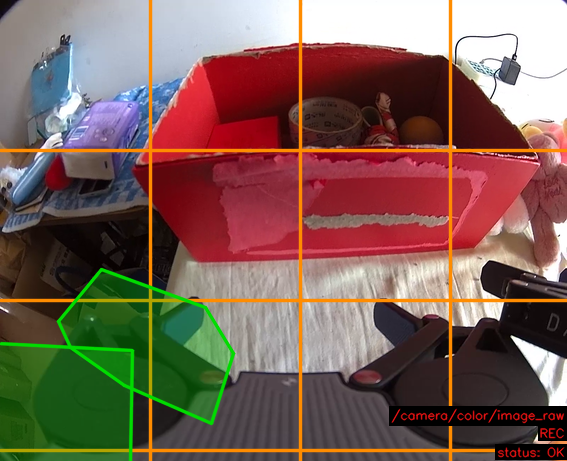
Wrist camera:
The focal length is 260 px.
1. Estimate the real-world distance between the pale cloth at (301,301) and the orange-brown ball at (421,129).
0.225 m
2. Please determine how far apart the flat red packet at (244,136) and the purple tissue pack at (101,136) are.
0.228 m
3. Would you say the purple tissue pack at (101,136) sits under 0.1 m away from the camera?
no
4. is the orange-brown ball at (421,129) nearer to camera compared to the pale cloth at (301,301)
no
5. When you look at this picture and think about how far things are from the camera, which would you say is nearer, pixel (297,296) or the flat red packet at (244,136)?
pixel (297,296)
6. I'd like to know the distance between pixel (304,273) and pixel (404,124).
0.205 m
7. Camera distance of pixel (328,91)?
0.271 m
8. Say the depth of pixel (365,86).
0.263 m
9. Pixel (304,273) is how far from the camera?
0.227 m
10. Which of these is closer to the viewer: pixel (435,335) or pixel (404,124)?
pixel (435,335)
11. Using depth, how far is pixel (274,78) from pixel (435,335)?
0.283 m
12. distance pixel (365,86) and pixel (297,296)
0.242 m
